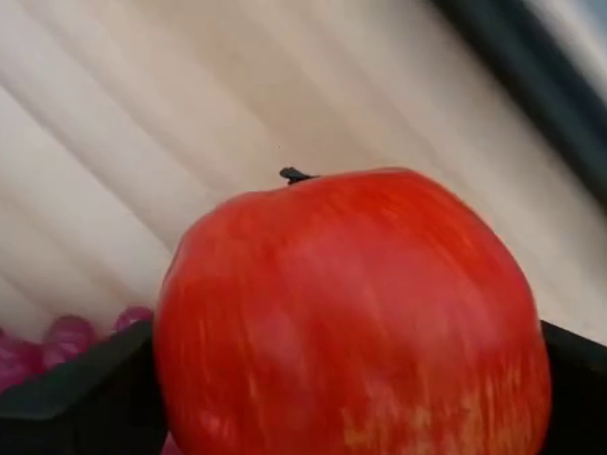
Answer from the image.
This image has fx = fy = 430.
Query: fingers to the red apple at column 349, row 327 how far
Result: 4 centimetres.
